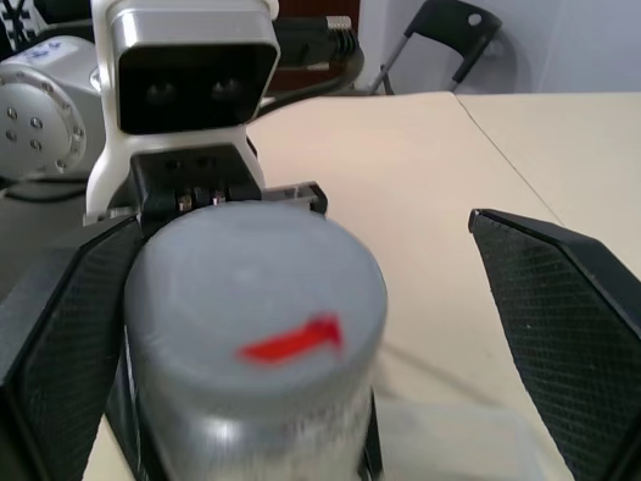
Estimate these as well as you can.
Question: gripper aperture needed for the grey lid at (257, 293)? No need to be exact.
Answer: roughly 5 cm

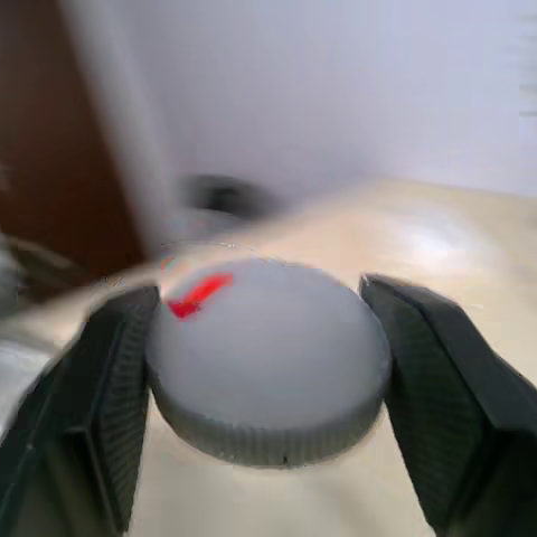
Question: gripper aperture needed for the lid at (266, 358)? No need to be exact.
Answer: roughly 5 cm

